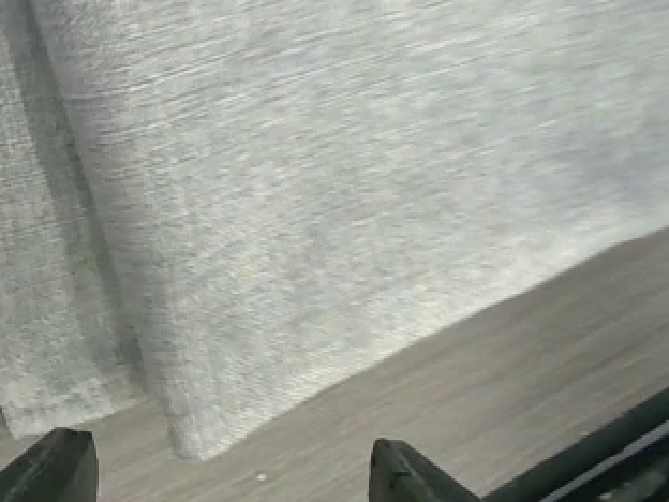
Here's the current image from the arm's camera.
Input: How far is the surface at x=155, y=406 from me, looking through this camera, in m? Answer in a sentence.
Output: Measured from the camera, the surface at x=155, y=406 is 0.20 m away.
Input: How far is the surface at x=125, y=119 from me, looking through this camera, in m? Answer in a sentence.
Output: Measured from the camera, the surface at x=125, y=119 is 0.16 m away.
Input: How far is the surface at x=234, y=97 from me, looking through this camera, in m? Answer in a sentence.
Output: Measured from the camera, the surface at x=234, y=97 is 0.18 m away.
